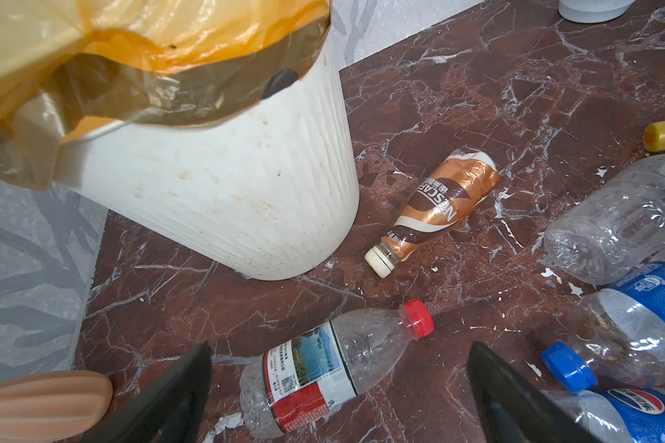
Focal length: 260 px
(1) In this camera frame, is the red-capped bottle above or below where the gripper is pointing, i.e. should it move up or down? Reply in plain English.
Solution: Head down to aim at the red-capped bottle.
(2) The terracotta vase at 38,408 closer than 20 centimeters to the fingertips?
Solution: No.
(3) Along the gripper's pointing direction, would the red-capped bottle lie beyond a 3 centimeters advance?
Solution: Yes.
(4) Lateral shift needed to align the end effector with the red-capped bottle in cm? Reply in plain English.
Solution: My estimate is 0.5 centimeters to the left.
